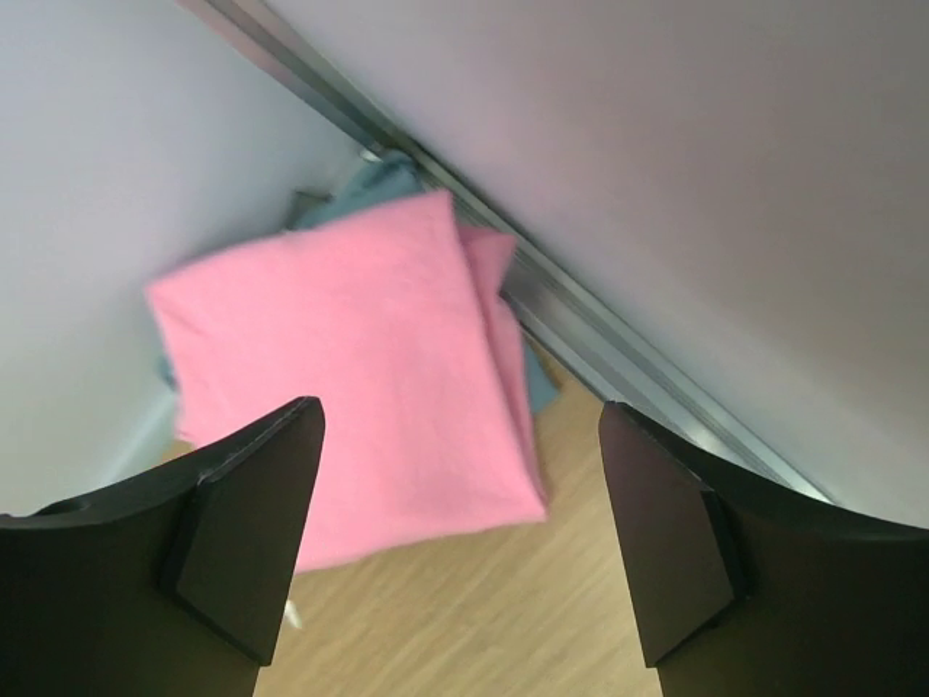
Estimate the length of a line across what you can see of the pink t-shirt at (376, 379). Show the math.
True size ~ 24.9 cm
Edge pixels: (179, 424), (525, 347)
Size in pixels = sqrt((525 - 179)**2 + (424 - 347)**2) = 354 px
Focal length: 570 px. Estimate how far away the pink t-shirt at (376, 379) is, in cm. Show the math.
Distance = focal length * true size / size in pixels = 570 * 24.9 / 354 = 40.1 cm
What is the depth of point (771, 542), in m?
0.07
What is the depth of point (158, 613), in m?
0.07
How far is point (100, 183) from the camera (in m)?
0.34
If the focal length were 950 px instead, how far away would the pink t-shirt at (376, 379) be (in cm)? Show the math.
Distance = focal length * true size / size in pixels = 950 * 24.9 / 354 = 66.8 cm
